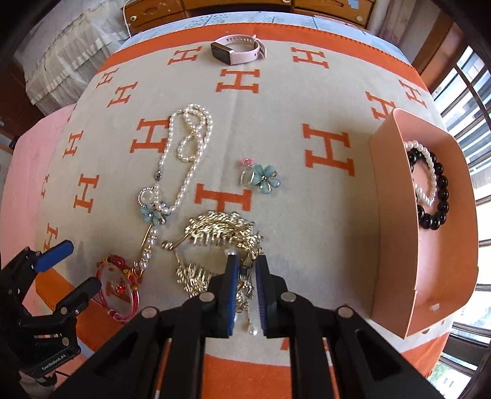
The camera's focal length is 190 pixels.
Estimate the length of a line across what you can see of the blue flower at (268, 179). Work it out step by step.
Actual span ≈ 2.2 cm
Endpoints: (252, 177), (280, 181)
Span in the image = √((280 - 252)² + (181 - 177)²) = 28 px
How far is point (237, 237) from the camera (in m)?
0.137
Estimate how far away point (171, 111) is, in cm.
16.8
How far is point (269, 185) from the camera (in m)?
0.140
